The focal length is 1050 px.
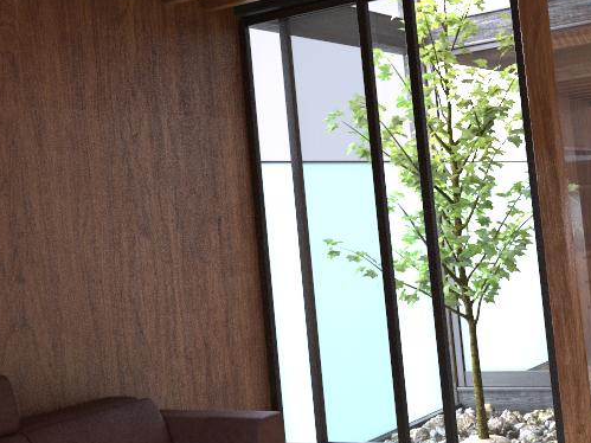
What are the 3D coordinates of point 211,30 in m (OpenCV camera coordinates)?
(-0.42, -0.96, 5.24)

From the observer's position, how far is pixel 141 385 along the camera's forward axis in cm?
467

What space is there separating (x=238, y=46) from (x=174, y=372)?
170cm

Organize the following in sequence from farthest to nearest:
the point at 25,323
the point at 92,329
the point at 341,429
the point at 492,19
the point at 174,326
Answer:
the point at 492,19 → the point at 341,429 → the point at 174,326 → the point at 92,329 → the point at 25,323

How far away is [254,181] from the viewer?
5.41 meters

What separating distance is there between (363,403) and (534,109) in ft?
5.42

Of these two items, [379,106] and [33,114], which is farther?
[379,106]

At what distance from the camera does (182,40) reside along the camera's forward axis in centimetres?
506

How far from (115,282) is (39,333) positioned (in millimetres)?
457

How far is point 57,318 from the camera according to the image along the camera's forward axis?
431 cm

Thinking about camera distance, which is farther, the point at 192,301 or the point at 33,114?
the point at 192,301

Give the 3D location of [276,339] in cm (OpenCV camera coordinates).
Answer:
(-9, 59, 540)

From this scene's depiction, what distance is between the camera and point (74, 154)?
4435 mm

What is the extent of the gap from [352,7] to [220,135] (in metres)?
0.91

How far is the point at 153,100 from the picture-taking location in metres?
4.86

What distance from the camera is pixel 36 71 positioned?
430cm

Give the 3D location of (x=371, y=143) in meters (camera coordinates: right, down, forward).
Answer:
(0.36, -0.37, 5.00)

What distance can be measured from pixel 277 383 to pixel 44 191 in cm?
172

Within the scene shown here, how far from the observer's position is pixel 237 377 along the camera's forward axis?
5211 millimetres

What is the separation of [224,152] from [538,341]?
8.85 feet

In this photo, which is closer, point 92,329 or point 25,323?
point 25,323

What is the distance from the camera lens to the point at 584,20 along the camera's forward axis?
5191 mm

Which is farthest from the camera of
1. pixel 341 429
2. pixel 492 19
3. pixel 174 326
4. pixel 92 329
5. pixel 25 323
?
pixel 492 19
